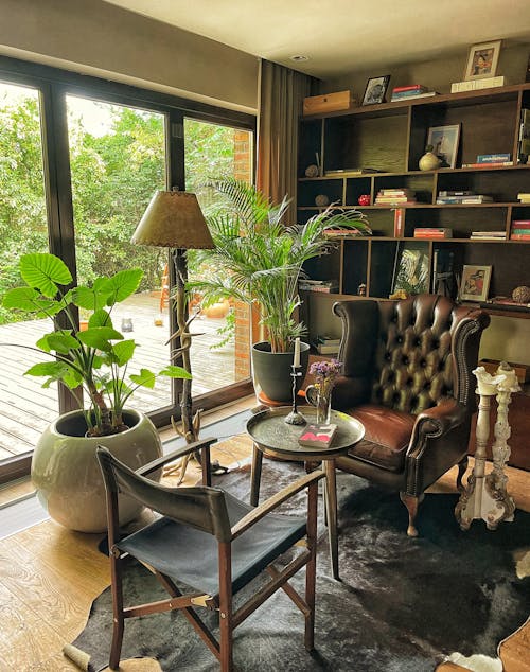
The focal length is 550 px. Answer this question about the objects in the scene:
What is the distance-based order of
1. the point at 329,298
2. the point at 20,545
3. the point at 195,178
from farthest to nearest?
the point at 329,298
the point at 195,178
the point at 20,545

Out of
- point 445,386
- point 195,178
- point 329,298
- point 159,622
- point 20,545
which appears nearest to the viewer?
point 159,622

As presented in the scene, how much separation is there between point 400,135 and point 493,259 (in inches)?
46.9

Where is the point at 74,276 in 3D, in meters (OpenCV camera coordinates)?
(-1.10, -0.34, 3.19)

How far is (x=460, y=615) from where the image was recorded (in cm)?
204

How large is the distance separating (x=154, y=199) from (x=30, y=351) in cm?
125

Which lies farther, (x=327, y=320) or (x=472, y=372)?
(x=327, y=320)

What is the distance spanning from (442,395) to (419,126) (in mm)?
2031

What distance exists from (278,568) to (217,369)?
2230mm

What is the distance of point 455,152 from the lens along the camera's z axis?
151 inches

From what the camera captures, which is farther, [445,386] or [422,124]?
[422,124]

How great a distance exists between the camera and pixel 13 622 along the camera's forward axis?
1996 mm

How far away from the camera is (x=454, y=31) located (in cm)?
338

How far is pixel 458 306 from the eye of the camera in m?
2.96

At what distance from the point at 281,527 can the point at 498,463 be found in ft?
4.33

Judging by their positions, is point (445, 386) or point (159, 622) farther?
point (445, 386)

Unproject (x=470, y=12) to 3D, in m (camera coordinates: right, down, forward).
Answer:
(1.14, -1.80, 3.07)

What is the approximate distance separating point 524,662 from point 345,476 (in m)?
1.40

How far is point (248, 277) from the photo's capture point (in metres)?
3.52

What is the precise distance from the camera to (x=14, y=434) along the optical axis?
313 cm

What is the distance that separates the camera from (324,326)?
4.80 meters

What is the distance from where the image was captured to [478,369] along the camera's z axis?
2578mm

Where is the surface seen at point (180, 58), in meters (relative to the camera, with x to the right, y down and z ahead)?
(-0.53, -1.74, 3.48)
